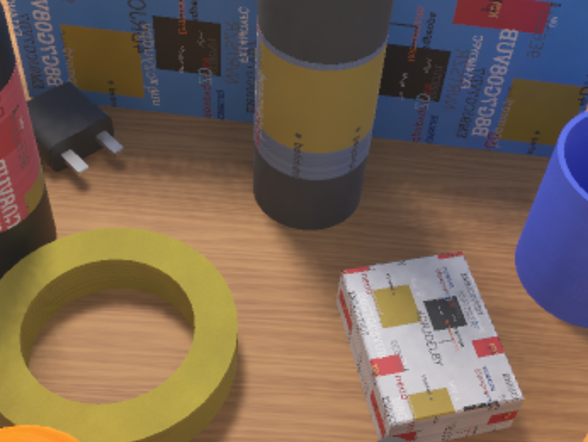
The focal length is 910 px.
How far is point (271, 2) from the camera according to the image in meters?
0.385

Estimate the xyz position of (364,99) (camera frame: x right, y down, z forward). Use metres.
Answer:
(0.033, -0.056, 0.422)

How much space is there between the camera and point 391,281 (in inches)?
16.93

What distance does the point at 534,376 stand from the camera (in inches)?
17.08

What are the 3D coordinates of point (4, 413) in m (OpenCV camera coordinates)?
(-0.119, 0.079, 0.383)

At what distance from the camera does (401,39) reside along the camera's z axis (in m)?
0.473

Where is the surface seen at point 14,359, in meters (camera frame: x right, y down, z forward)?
(-0.120, 0.060, 0.400)

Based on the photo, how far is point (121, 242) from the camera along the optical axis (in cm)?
44.2

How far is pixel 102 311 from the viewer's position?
44.5 cm

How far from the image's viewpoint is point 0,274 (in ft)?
1.456

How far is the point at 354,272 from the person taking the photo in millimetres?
432

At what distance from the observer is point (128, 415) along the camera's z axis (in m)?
0.385
